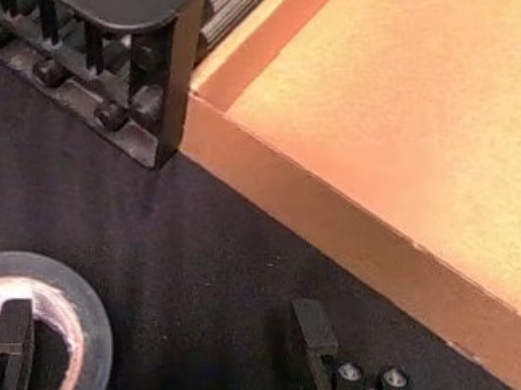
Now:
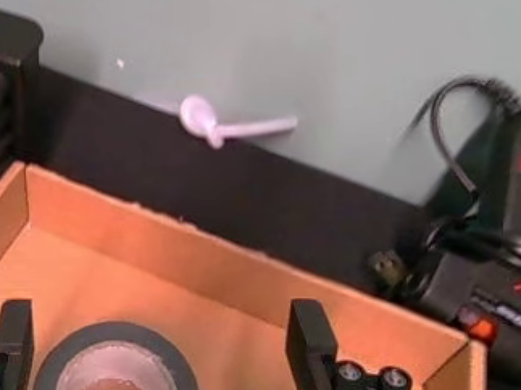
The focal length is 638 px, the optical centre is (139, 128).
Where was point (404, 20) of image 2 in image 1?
out of view
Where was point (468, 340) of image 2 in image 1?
out of view
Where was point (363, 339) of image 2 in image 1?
out of view
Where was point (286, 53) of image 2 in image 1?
out of view
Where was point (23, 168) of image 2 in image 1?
out of view
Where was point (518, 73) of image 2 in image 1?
out of view
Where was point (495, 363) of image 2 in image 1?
out of view
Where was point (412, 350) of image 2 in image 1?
out of view
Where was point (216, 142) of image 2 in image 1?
out of view
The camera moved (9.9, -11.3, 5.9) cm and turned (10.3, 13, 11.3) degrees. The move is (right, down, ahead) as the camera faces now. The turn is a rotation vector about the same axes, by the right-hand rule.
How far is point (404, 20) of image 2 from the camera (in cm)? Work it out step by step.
Same point in image 1: out of view, so can't triangulate
Estimated depth ~ 28.6 cm
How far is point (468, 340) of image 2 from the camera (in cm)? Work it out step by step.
Same point in image 1: out of view, so can't triangulate
Estimated depth ~ 23.8 cm
